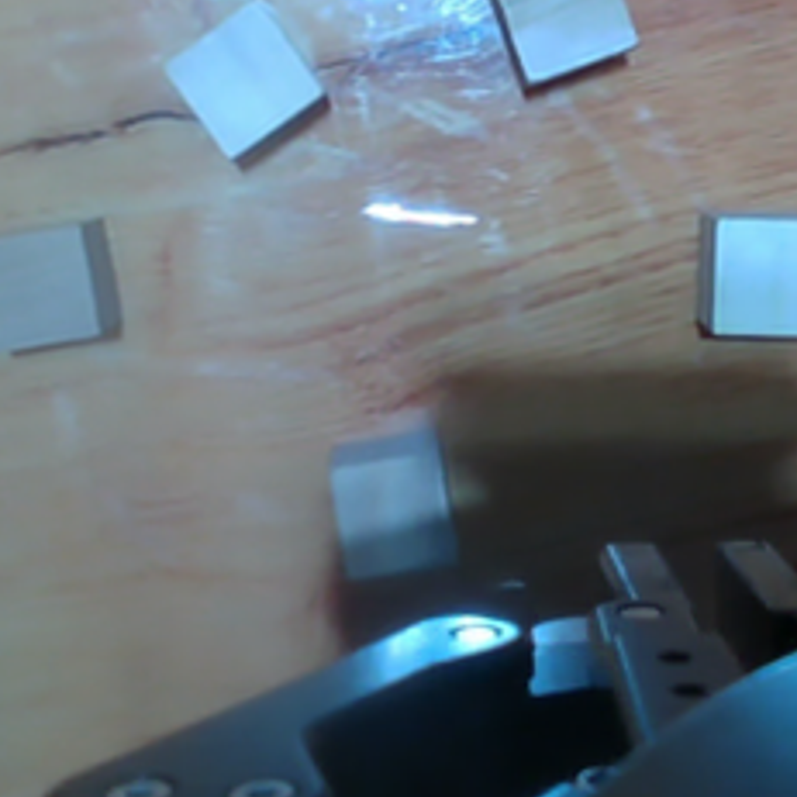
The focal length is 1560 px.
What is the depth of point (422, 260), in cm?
42.7
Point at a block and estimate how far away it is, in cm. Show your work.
Location: (243, 77)
Opposite edges: (210, 31), (281, 129)
Apparent size = sqrt((281 - 210)^2 + (129 - 31)^2) = 121 px
True size: about 3.0 cm
Distance from the camera = focal length * true size / apparent size = 1560 * 3.0 / 121 = 38.7 cm
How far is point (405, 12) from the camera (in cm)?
42.1
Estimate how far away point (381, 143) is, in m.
0.42
